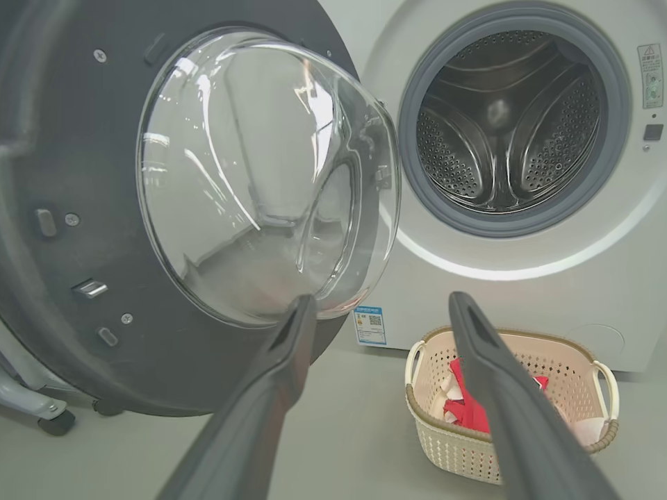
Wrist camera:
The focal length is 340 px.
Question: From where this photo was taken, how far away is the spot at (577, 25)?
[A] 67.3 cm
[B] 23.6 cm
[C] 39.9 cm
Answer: [C]

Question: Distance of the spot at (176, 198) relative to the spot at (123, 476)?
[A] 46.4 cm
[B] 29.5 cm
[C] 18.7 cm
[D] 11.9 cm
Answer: [A]

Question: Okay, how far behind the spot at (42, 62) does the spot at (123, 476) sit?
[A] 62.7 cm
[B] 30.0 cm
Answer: [B]

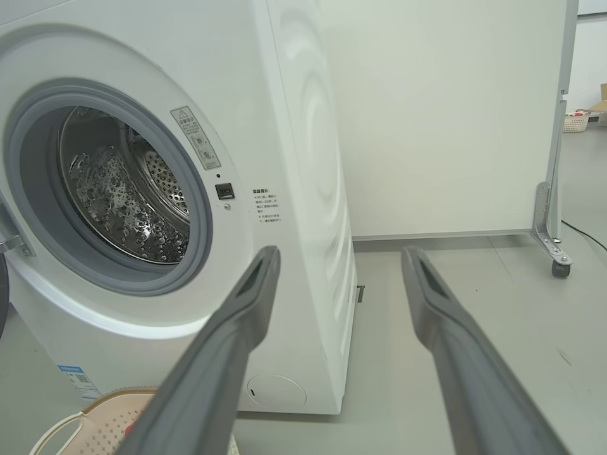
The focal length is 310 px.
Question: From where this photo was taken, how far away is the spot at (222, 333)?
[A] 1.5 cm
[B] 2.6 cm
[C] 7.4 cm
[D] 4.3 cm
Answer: [C]

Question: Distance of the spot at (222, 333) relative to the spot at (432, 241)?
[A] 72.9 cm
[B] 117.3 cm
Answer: [B]

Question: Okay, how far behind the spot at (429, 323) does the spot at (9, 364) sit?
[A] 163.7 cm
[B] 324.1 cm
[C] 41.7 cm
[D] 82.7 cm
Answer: [D]

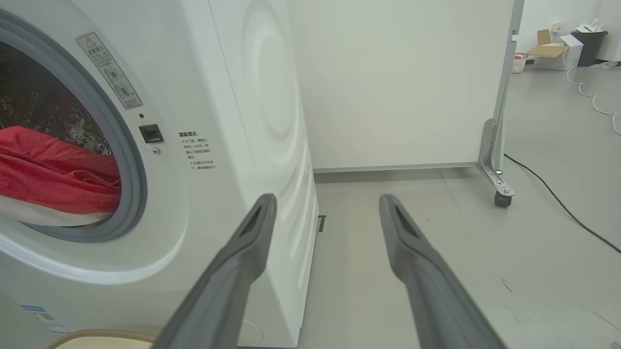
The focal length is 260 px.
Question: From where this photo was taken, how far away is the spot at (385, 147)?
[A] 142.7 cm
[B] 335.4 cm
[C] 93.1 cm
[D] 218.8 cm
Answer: [C]

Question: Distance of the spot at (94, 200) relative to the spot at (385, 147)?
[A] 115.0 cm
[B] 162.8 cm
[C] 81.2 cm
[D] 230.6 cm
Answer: [C]

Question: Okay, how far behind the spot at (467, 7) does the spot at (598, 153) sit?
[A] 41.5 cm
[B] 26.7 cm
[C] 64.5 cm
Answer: [B]

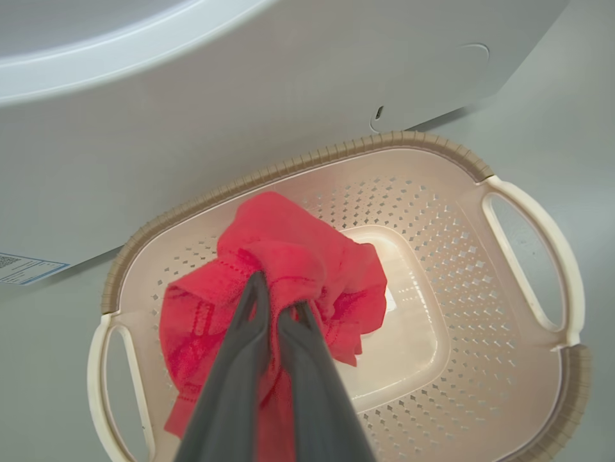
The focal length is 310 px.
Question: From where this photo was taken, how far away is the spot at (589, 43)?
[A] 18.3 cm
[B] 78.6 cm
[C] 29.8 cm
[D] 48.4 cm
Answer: [D]

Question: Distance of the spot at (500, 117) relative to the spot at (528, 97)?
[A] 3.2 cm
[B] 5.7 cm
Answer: [B]

